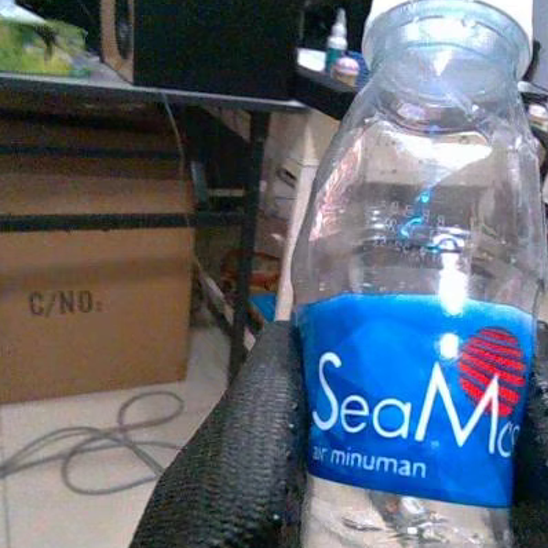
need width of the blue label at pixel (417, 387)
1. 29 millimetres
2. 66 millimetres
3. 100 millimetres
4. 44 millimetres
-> 1
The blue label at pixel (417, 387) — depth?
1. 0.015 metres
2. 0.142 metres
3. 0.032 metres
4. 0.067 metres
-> 4
